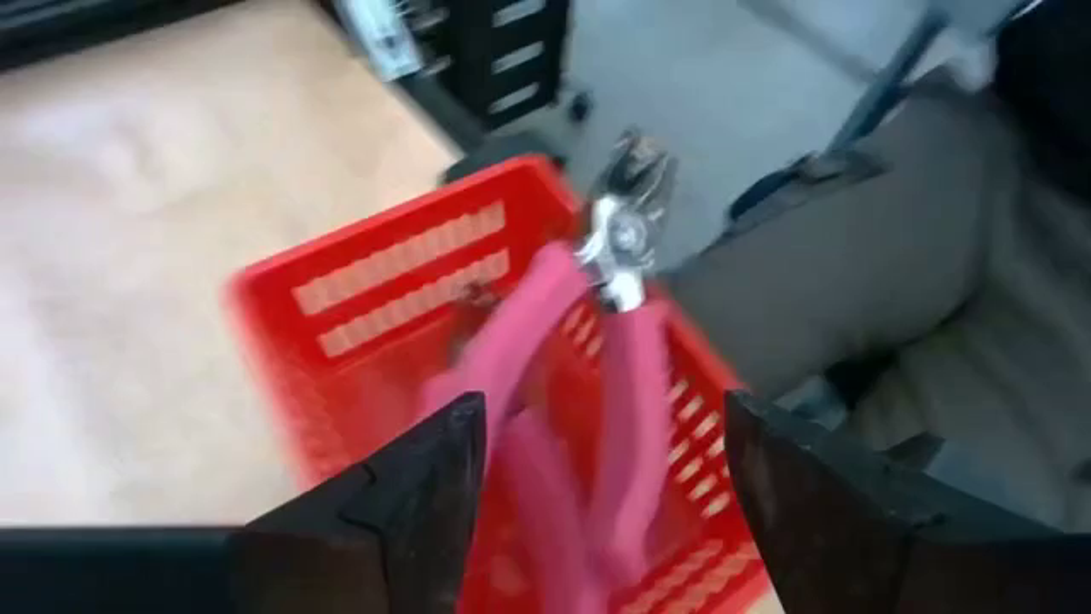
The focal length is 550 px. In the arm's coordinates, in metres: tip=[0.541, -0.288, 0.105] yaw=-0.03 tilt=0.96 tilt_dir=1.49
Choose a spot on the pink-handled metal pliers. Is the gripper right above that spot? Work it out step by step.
Pink-handled metal pliers: pixel (585, 536)
Where the gripper would land: (573, 490)
Offset right in the picture ≈ 0.003 m
Offset up in the picture ≈ -0.013 m
Picture right, in the arm's axes = (cos(yaw), sin(yaw)) = (cos(-0.03), sin(-0.03)) = (1.000, -0.030)
Picture up, in the arm's axes = (-sin(yaw), cos(yaw)) = (0.030, 1.000)
Move = offset right * picture right + offset up * picture up = 0.003 * (1.000, -0.030) + (-0.013) * (0.030, 1.000) = (0.003, -0.013) m
Target = tip + move = (0.541, -0.288) + (0.003, -0.013) = (0.544, -0.301) m
Distance to move = sqrt(0.003^2 + (-0.013)^2) = 0.013 m
Lined up (within 0.02 m)? 0.013 < 0.02, so yes
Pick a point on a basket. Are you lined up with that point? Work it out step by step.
Basket: pixel (346, 309)
Where the gripper would land: (573, 490)
Offset right in the picture ≈ -0.072 m
Offset up in the picture ≈ 0.054 m
Picture right, in the arm's axes = (cos(yaw), sin(yaw)) = (cos(-0.03), sin(-0.03)) = (1.000, -0.030)
Picture up, in the arm's axes = (-sin(yaw), cos(yaw)) = (0.030, 1.000)
Move = offset right * picture right + offset up * picture up = -0.072 * (1.000, -0.030) + 0.054 * (0.030, 1.000) = (-0.070, 0.056) m
Target = tip + move = (0.541, -0.288) + (-0.070, 0.056) = (0.471, -0.232) m
Distance to move = sqrt((-0.070)^2 + 0.056^2) = 0.090 m
Lined up (within 0.02 m)? 0.090 >= 0.02, so no
